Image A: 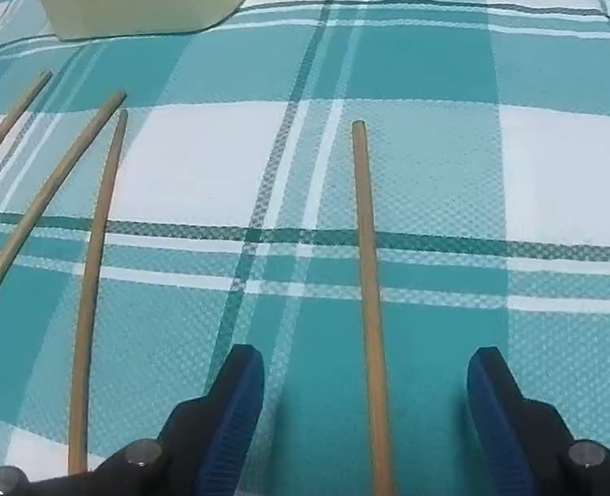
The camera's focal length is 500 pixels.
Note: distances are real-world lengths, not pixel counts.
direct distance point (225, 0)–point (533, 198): 22 centimetres
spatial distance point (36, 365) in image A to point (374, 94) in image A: 19 centimetres
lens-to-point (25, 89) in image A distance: 29 centimetres
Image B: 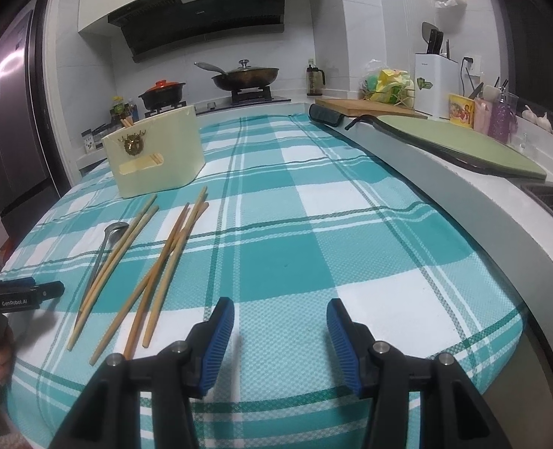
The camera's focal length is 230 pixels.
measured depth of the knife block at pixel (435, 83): 54 centimetres
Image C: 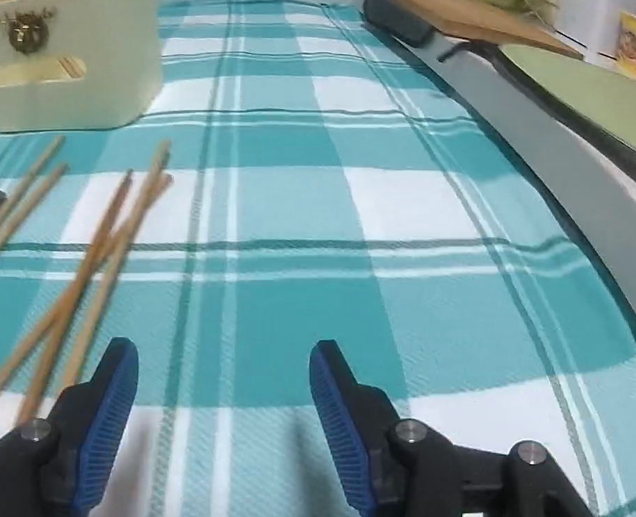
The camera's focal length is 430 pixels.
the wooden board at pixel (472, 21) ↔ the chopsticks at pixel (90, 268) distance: 47 centimetres
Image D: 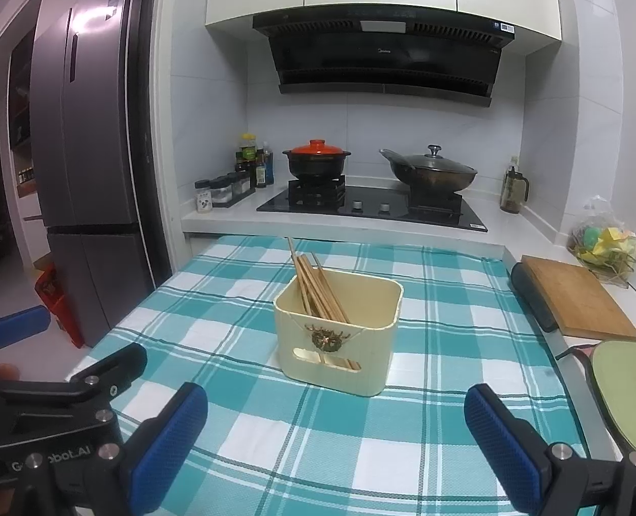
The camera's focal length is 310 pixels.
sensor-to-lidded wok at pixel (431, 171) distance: 91 centimetres
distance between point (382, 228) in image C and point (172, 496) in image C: 18 centimetres
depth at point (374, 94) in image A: 23 centimetres
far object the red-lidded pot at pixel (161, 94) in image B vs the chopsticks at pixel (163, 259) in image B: The red-lidded pot
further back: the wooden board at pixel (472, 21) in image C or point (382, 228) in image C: The wooden board at pixel (472, 21) in image C
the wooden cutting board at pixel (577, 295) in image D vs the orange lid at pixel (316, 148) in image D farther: The orange lid
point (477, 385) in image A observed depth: 11 centimetres
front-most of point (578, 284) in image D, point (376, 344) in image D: Point (376, 344) in image D
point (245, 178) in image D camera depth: 121 centimetres
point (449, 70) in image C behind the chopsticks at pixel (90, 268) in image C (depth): 22 centimetres
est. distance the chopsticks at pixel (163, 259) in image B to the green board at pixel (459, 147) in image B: 38 centimetres
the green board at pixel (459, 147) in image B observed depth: 22 centimetres
